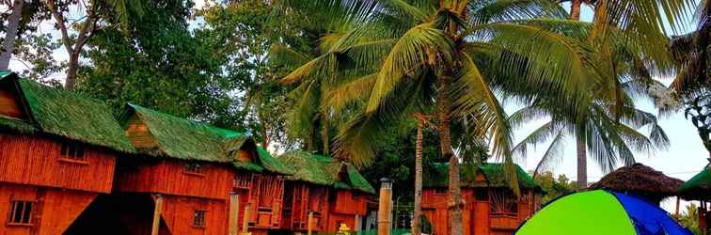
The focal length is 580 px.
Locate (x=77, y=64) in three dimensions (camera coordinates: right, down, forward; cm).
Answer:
(-995, -190, 2094)

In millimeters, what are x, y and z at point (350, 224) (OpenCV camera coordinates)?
(-246, 5083, 27844)

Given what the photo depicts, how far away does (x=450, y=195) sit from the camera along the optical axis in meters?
12.8

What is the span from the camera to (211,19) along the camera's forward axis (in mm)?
26359

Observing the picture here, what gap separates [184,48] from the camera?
20703 mm

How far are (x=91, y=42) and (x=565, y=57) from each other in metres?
17.1

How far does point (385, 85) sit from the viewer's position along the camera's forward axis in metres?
11.5

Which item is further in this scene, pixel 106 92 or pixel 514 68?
pixel 106 92

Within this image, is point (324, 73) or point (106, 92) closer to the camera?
point (324, 73)

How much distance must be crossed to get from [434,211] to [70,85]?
16.1 m

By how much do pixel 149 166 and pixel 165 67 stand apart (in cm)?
504

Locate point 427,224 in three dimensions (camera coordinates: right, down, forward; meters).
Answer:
(4.58, 6.79, 37.19)

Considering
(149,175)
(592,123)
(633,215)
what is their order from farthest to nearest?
(149,175)
(592,123)
(633,215)

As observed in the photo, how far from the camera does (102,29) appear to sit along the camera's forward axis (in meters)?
20.0

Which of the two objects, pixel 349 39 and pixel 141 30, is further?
pixel 141 30

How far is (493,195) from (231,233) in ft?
52.2

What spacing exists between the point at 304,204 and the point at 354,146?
11671mm

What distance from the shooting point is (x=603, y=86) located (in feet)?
33.0

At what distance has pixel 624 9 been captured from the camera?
144 inches

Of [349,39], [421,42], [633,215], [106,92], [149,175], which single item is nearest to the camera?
[633,215]

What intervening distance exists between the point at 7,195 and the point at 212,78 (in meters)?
11.7

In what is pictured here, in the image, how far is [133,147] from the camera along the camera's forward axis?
54.2ft

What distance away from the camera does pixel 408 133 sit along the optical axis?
29.6 metres
